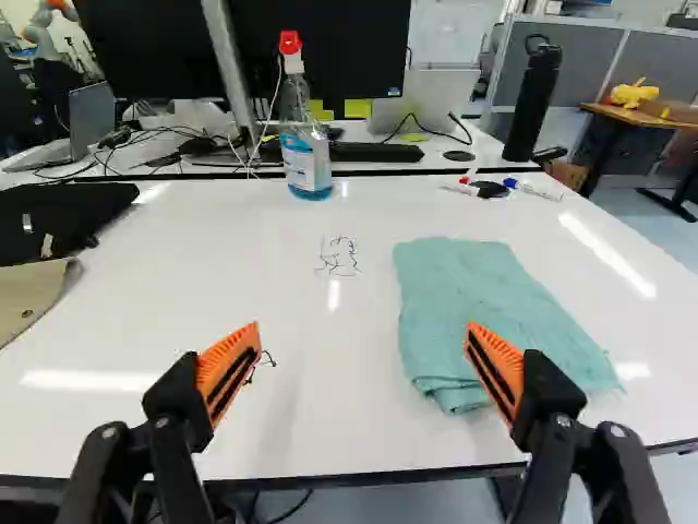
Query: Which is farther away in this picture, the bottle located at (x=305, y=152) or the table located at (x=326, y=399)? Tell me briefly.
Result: That's the bottle.
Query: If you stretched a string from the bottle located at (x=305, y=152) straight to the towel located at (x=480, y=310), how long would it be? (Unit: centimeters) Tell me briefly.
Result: Roughly 40.7 centimetres in a straight line.
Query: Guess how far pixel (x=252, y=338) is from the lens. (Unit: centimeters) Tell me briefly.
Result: It's roughly 17.3 centimetres from the lens.
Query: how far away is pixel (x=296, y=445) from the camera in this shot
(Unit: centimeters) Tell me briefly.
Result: 20.4 centimetres.
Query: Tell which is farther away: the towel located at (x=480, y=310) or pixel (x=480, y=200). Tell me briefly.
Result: My answer is pixel (x=480, y=200).
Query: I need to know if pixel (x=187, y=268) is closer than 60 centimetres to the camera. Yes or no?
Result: Yes.
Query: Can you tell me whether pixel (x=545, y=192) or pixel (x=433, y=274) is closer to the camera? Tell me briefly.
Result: Pixel (x=433, y=274), I think.
